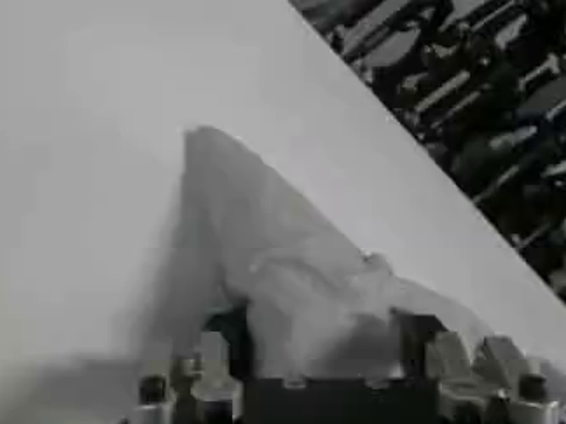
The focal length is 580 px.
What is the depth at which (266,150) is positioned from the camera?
33.7 centimetres

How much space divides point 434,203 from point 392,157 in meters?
0.074

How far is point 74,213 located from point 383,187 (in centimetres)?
31.7

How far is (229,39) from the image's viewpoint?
378 mm

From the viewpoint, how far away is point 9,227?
0.176 m

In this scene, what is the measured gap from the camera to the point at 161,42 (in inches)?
11.97

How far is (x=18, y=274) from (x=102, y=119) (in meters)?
0.085

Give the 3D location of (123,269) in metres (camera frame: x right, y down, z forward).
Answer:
(-0.056, 0.020, 0.204)

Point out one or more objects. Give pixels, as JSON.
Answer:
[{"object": "shirt", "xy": [271, 234]}]

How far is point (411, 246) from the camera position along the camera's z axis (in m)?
0.452

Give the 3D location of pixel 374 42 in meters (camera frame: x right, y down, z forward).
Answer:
(0.172, -0.318, 1.065)

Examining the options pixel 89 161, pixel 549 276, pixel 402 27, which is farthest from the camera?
pixel 549 276

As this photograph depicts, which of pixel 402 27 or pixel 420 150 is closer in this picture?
pixel 420 150

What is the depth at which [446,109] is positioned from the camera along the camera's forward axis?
1270mm

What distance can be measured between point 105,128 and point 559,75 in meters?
1.498

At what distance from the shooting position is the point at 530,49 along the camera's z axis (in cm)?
121.5

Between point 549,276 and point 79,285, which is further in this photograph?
point 549,276

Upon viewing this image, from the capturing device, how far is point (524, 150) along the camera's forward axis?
1.407 m
